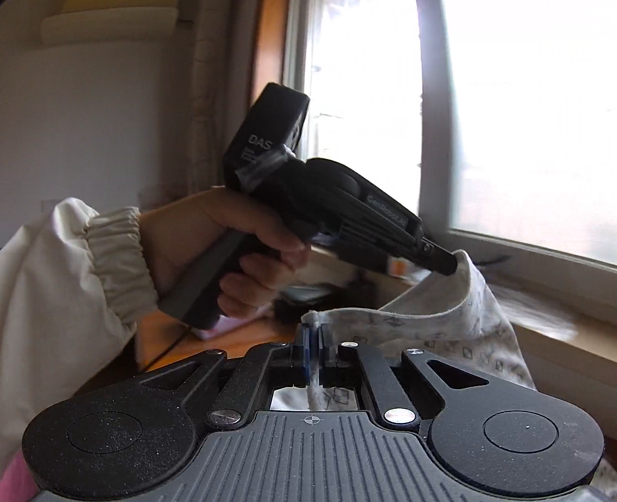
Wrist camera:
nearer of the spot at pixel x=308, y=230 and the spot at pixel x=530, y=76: the spot at pixel x=308, y=230
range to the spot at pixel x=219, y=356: 0.081 metres
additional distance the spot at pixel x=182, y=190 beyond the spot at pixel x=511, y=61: 1.136 metres
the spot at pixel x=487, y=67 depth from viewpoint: 0.369 metres
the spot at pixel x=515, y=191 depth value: 0.373 metres
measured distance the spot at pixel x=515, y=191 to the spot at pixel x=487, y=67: 0.227 metres
